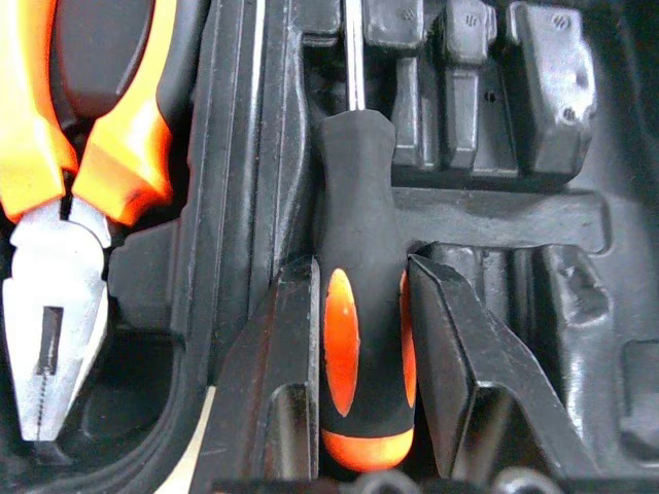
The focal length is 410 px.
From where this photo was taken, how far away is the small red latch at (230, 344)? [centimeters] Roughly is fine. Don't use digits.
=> not in view
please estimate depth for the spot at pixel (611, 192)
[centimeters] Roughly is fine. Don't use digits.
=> twelve centimetres
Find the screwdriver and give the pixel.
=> (360, 341)
